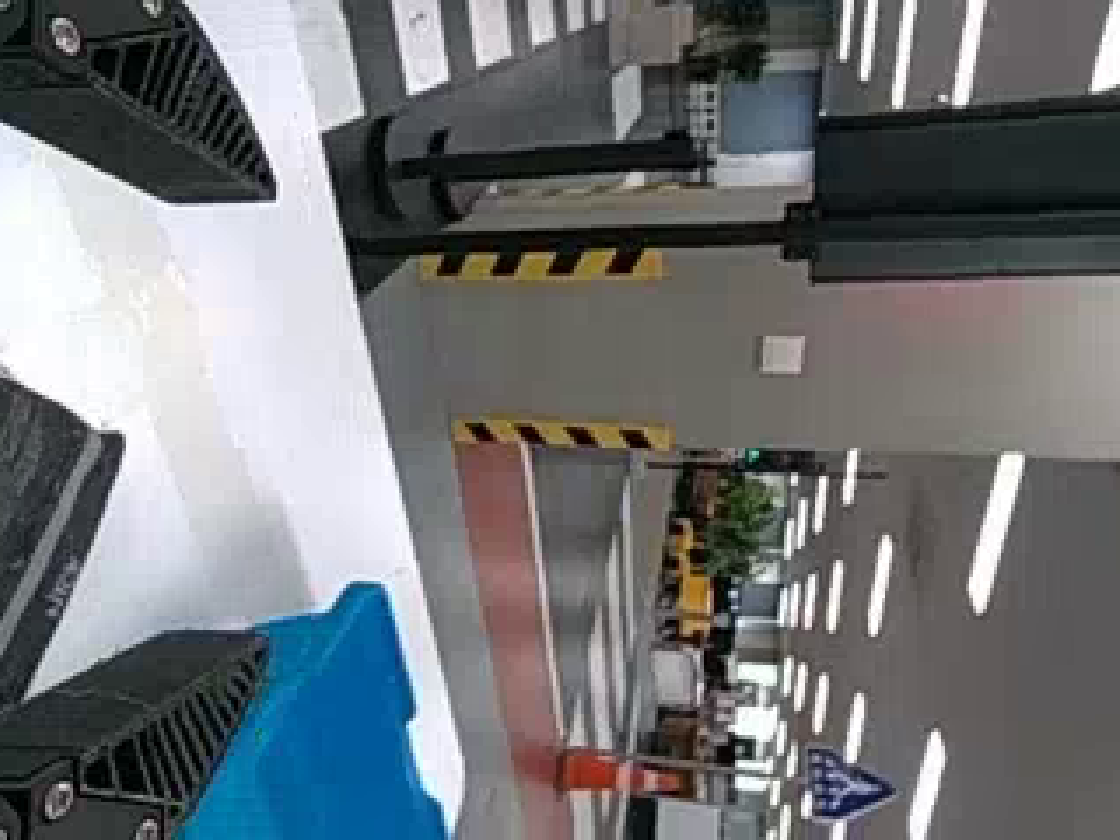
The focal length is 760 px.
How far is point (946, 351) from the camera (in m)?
2.273
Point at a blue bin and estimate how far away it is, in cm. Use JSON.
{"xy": [316, 778], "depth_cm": 47.6}
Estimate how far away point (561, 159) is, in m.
2.264
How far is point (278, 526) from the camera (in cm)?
44.7
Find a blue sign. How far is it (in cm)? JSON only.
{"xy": [852, 792], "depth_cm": 458.7}
